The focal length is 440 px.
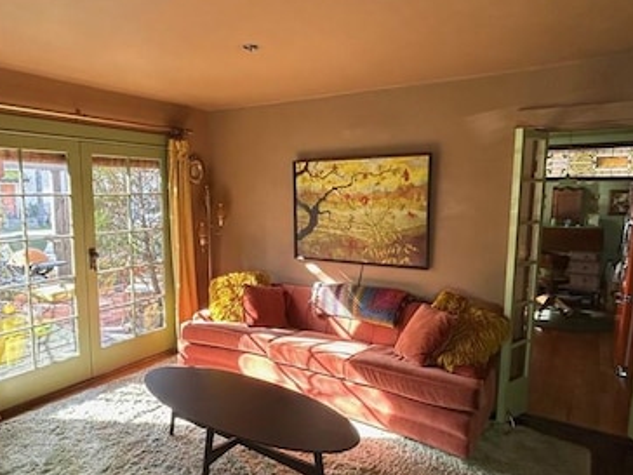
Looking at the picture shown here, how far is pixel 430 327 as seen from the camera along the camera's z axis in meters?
2.88

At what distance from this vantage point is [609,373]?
13.4 ft

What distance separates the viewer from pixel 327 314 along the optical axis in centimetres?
366

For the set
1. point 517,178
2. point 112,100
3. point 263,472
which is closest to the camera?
point 263,472

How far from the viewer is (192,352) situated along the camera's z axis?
12.1 ft

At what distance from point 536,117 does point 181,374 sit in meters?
2.87

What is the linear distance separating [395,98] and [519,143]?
108cm

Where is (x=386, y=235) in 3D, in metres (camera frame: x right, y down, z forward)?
(0.56, 0.00, 3.68)

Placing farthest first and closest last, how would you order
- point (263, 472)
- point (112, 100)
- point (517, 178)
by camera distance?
1. point (112, 100)
2. point (517, 178)
3. point (263, 472)

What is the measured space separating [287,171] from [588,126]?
2.30 metres

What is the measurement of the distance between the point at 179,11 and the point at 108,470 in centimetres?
240

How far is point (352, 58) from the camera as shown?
111 inches

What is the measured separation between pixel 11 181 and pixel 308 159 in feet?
7.66

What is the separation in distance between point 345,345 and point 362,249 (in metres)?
0.89

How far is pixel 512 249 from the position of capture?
3.00 meters

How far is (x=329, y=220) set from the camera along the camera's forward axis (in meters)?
3.92

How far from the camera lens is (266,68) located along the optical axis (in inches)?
118

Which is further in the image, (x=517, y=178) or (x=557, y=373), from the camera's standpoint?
(x=557, y=373)

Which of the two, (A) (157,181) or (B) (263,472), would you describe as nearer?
(B) (263,472)

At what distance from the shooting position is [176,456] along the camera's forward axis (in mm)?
2472

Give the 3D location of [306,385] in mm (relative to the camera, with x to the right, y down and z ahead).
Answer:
(-84, 1082, 3179)

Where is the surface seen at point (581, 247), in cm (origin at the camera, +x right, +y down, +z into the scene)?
(361, 17, 643)
